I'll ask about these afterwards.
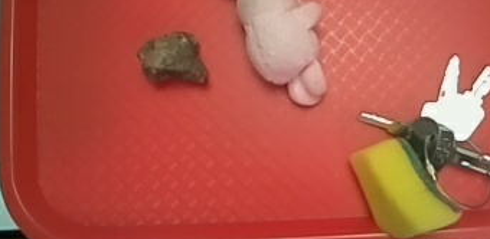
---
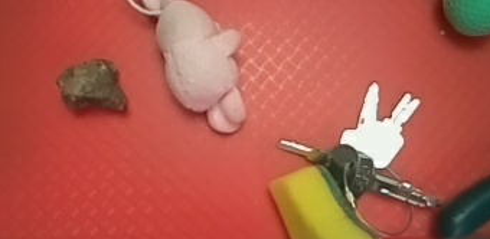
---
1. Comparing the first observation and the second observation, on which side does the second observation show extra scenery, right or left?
right
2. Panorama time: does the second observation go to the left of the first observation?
no
